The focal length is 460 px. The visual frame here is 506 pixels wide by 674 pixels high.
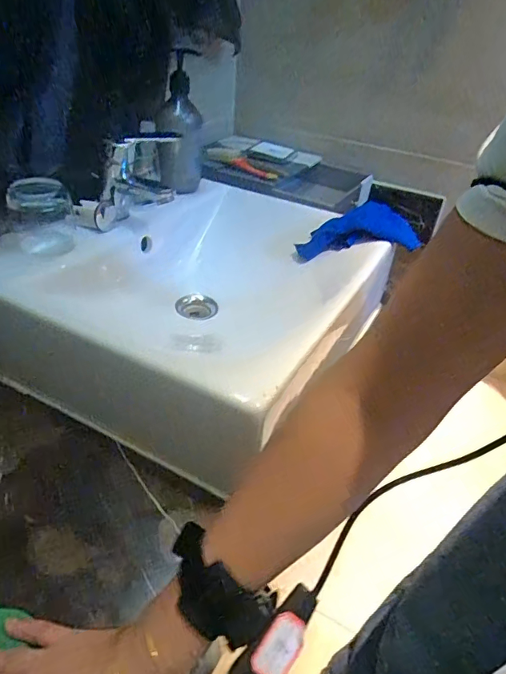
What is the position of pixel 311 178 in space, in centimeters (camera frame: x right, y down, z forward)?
(11.9, -32.5, 93.6)

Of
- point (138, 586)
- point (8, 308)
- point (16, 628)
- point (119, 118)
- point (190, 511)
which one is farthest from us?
point (119, 118)

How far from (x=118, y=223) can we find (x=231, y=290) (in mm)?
194

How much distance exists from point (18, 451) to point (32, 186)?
30.1cm

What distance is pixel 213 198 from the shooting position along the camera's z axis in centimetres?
77.0

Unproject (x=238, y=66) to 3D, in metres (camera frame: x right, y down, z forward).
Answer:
(-0.032, -0.578, 0.978)

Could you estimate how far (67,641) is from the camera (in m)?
0.315

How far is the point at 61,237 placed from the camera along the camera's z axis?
1.920 ft

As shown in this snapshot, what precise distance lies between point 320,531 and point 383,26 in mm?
980

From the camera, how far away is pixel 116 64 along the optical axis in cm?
56.8

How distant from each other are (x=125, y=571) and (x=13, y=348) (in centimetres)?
29.2

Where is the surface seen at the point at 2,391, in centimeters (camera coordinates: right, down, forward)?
(-30.7, 6.7, 55.9)

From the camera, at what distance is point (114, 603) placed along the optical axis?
380 mm

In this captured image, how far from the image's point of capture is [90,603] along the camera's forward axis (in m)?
0.378

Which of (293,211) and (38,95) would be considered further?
(293,211)

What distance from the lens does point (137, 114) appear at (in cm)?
72.5

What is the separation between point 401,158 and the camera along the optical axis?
938 millimetres

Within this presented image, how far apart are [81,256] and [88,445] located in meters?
0.241

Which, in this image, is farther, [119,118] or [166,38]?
[119,118]

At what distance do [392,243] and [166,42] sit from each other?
42.6 centimetres

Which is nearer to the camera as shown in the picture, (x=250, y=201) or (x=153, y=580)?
(x=153, y=580)

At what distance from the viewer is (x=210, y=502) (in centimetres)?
44.2

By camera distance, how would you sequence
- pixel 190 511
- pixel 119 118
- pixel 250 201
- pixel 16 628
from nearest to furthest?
1. pixel 16 628
2. pixel 190 511
3. pixel 119 118
4. pixel 250 201
